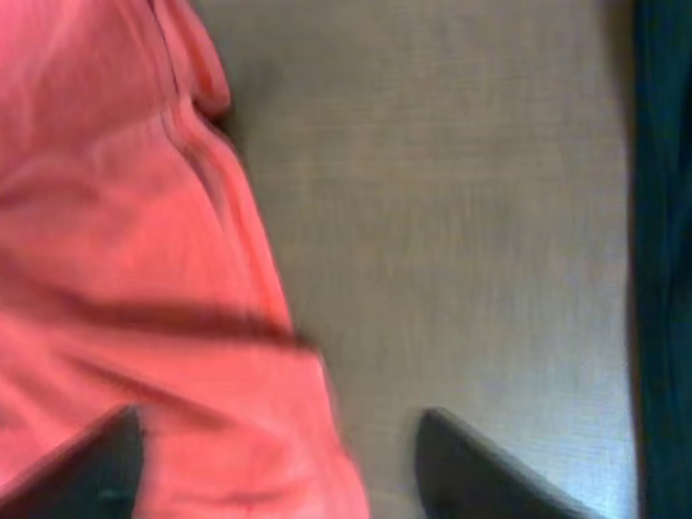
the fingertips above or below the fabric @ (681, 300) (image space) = below
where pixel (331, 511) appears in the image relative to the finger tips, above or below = below
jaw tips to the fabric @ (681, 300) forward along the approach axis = 3.1 in
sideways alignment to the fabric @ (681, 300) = 5.9 in right
